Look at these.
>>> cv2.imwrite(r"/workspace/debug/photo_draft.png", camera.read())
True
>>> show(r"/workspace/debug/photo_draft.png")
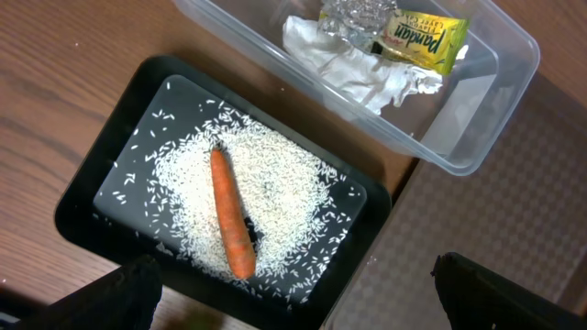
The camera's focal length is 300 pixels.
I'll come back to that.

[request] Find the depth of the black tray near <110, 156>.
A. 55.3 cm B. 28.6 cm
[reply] B.
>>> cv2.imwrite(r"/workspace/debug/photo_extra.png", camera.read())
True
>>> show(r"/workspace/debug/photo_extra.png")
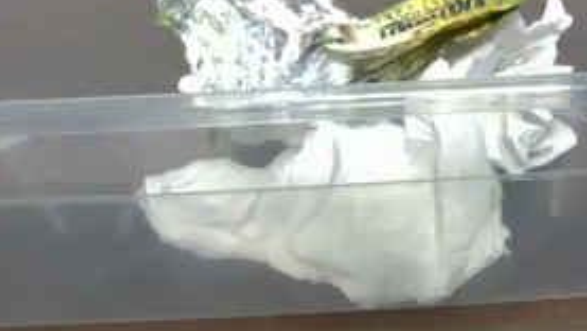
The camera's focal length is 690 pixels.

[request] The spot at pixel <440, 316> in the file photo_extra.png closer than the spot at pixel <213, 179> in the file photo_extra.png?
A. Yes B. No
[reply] B.
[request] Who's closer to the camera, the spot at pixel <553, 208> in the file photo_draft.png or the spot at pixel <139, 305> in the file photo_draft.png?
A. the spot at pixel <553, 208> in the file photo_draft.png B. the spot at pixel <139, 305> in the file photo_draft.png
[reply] B.
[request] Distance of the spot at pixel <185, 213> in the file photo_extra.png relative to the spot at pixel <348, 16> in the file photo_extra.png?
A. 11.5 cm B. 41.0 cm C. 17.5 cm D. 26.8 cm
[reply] A.
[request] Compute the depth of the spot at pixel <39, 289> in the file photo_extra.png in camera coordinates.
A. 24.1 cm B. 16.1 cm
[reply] A.
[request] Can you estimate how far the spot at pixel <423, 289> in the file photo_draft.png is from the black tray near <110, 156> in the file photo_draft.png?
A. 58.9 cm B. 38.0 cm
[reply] B.
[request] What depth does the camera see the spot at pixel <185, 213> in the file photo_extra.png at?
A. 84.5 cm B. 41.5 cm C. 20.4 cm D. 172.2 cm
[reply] C.
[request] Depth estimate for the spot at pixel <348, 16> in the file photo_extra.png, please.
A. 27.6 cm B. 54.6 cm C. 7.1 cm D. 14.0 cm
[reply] A.
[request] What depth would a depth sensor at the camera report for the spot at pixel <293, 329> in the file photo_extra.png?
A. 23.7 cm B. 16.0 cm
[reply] A.
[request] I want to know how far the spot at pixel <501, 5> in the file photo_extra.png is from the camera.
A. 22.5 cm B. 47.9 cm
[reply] A.
